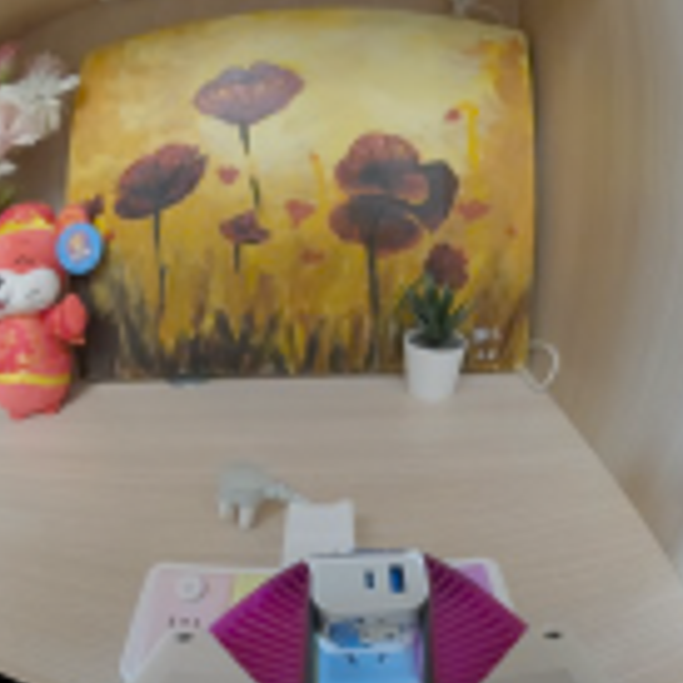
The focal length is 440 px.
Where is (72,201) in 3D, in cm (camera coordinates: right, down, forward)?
(-29.3, -16.1, 39.1)

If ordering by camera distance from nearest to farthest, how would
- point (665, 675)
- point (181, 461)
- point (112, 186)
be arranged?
point (665, 675) < point (181, 461) < point (112, 186)

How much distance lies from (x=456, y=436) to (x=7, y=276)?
1.482ft

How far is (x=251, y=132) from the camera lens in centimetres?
38.5

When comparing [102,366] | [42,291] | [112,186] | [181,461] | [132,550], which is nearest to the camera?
[132,550]

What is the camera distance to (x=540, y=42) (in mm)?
351

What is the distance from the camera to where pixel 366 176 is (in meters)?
0.398

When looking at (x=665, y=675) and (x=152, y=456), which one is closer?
(x=665, y=675)

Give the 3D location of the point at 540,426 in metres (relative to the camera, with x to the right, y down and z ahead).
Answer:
(0.182, 0.074, 0.364)

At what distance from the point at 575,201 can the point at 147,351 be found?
0.451 metres

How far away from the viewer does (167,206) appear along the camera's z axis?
1.307 ft

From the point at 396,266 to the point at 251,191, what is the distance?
0.157 m

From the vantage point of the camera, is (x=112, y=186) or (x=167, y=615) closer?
(x=167, y=615)

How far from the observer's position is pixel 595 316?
330 mm

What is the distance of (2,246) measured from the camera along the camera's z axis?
13.14 inches

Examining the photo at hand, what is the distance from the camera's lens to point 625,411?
28.5cm

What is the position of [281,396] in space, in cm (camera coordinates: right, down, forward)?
(-5.8, 5.2, 41.4)

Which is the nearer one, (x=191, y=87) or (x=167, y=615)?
(x=167, y=615)

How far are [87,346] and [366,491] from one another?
1.132 feet

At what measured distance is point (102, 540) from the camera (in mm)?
243

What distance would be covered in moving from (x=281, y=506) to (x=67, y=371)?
29.1cm

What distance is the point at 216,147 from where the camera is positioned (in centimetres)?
38.7

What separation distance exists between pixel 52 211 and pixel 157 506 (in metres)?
0.331
